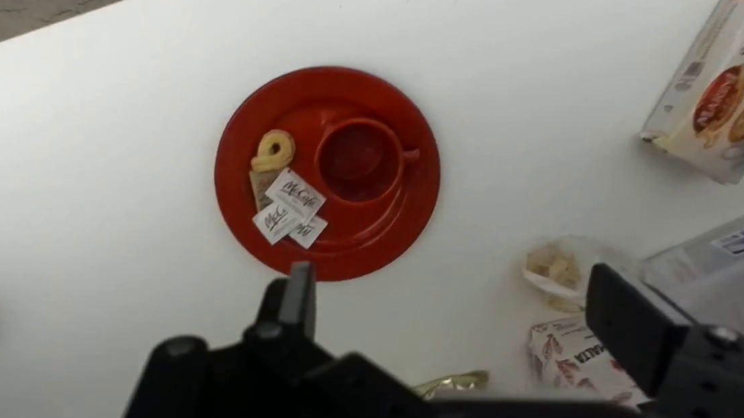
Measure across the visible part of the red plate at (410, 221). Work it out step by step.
True size ≈ 26.0 cm
Opposite edges: (216, 150), (438, 195)
Size in the image = √((438 - 216)² + (195 - 150)²) = 227 px
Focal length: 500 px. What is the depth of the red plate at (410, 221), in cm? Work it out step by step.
Depth = focal length · true size / size in the image = 500 · 26.0 / 227 = 57.3 cm
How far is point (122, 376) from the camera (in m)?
0.67
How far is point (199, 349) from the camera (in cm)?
10.5
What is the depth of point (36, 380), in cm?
65.9
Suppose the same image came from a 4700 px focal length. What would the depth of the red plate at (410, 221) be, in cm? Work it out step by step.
Depth = focal length · true size / size in the image = 4700 · 26.0 / 227 = 538.3 cm
